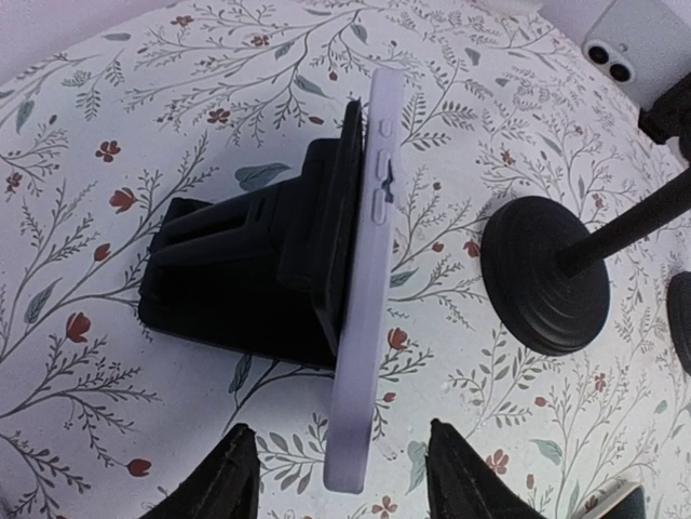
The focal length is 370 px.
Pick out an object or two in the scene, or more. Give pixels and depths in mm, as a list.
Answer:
- tabletop (119, 131): 196 mm
- lavender-cased phone (362, 281): 101 mm

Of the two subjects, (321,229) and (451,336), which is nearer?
(321,229)

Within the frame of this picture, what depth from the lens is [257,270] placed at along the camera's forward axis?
17.5cm

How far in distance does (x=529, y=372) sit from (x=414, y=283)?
0.302 ft

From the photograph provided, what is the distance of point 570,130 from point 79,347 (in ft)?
1.41

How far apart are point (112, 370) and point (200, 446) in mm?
55

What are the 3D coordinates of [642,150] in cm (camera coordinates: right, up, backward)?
(38.4, 13.2, -34.9)

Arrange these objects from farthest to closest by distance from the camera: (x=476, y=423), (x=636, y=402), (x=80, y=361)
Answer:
(x=636, y=402) > (x=476, y=423) > (x=80, y=361)

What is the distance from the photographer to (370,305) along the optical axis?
0.327 feet

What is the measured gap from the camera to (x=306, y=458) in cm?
15.3

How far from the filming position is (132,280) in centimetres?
16.6

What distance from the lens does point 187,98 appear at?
0.711 feet

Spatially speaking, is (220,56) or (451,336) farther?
(220,56)

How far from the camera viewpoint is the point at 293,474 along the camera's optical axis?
0.488 feet

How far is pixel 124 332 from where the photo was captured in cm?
15.5

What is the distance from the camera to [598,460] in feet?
0.59

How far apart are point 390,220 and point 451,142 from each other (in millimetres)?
176

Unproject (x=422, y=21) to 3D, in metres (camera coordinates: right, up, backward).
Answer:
(0.083, 0.239, -0.321)
